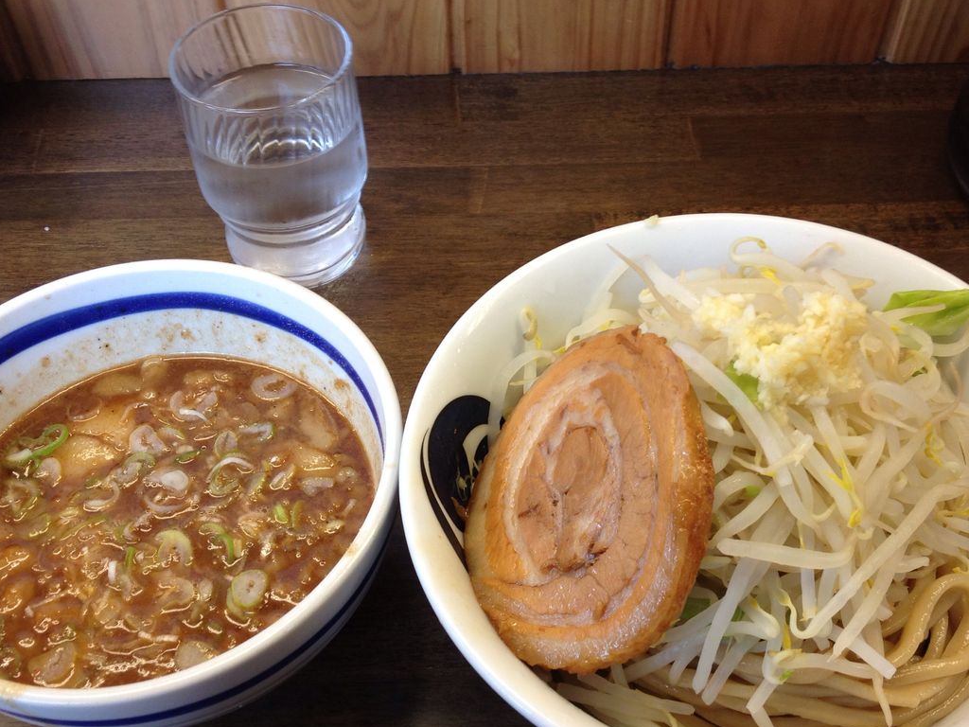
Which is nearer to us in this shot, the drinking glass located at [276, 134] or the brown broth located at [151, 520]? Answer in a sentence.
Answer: In the depth comparison of the drinking glass located at [276, 134] and the brown broth located at [151, 520], the closer one is the brown broth.
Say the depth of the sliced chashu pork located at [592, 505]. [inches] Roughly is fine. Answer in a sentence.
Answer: The sliced chashu pork located at [592, 505] has a depth from the camera of 14 in.
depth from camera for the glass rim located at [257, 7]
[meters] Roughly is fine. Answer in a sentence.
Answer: Along the camera's viewing axis, the glass rim located at [257, 7] is 0.52 m out.
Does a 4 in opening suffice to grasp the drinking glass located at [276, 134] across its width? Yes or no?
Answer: Yes
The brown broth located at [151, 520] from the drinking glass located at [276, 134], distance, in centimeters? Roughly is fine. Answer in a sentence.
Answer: The straight-line distance between the brown broth located at [151, 520] and the drinking glass located at [276, 134] is 18 cm.
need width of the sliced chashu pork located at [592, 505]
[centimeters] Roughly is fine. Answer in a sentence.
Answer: The real-world width of the sliced chashu pork located at [592, 505] is close to 6 cm.
